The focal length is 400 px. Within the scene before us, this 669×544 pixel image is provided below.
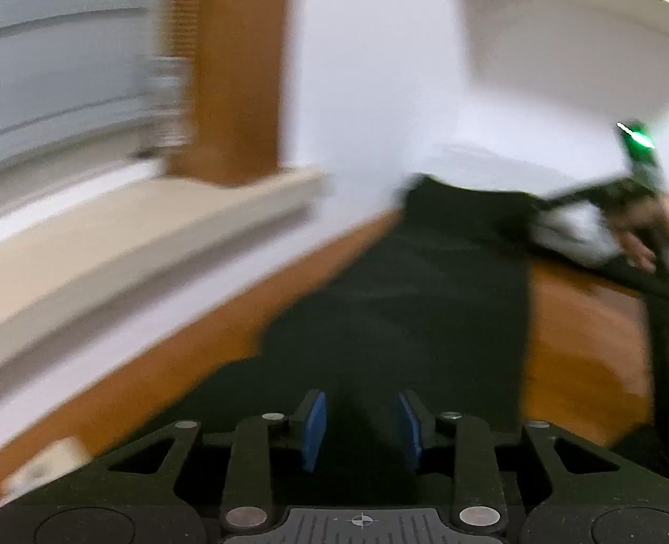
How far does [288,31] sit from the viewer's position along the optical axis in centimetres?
30.7

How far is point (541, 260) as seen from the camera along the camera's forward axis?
51.4cm

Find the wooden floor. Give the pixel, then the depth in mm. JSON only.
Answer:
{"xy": [581, 322], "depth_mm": 389}

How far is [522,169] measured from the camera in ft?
2.251

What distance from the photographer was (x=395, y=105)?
551 millimetres

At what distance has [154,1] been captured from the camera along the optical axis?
26.5 centimetres

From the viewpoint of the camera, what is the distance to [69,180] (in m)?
0.292

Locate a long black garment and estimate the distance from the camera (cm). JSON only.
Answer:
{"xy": [422, 306], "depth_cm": 37.8}

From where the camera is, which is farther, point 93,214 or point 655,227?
point 655,227

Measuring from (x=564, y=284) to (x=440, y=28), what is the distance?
462 millimetres

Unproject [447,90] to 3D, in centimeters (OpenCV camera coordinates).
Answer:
(20.5, -34.5, 67.2)

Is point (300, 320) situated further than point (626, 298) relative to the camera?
No

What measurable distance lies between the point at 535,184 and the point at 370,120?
32.4cm

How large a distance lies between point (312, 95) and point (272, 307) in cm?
22.9

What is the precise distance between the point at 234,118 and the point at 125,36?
130 millimetres

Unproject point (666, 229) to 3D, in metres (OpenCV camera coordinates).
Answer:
(0.391, -0.059, 0.350)

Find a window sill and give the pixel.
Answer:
(88, 264)

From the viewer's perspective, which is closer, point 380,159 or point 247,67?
point 247,67

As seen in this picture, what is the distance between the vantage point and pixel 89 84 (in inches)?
9.98

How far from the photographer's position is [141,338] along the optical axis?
309 mm
